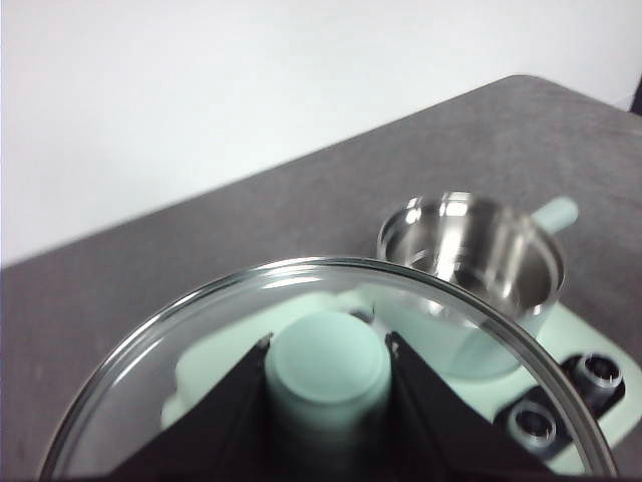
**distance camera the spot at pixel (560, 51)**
It's about 1.045 meters away.

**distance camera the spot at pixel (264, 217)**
It's about 0.650 meters away.

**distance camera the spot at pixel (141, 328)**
It's about 0.163 meters away.

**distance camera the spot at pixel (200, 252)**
It's about 0.600 meters away.

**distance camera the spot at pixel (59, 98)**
It's about 0.522 meters away.

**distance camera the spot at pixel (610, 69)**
It's about 1.229 meters away.

